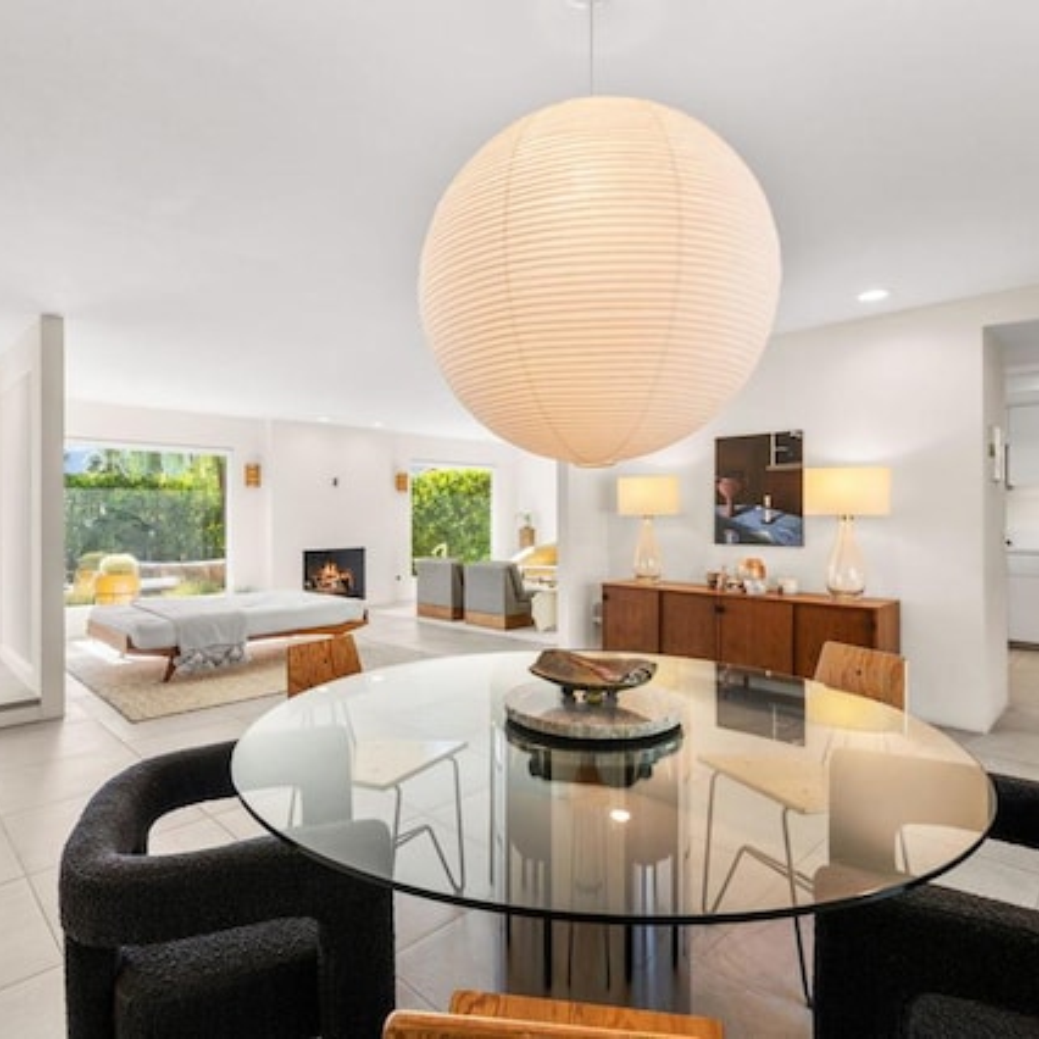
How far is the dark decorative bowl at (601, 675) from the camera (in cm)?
192.8
